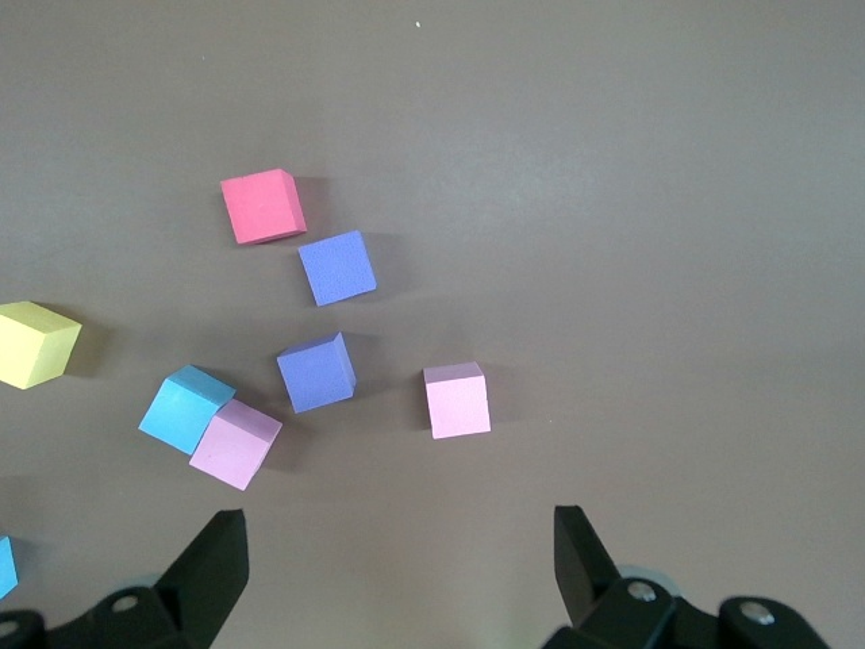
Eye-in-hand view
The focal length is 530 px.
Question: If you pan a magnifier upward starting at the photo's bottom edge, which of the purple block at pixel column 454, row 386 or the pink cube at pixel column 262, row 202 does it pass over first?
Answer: the purple block

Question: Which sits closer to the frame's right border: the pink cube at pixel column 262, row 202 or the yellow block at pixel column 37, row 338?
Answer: the pink cube

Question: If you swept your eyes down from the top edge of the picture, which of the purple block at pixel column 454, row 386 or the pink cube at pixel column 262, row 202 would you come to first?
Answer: the pink cube

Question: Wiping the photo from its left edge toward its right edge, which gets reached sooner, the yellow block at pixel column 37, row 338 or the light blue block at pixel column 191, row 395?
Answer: the yellow block

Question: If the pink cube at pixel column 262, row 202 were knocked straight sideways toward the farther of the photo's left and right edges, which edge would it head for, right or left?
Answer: right

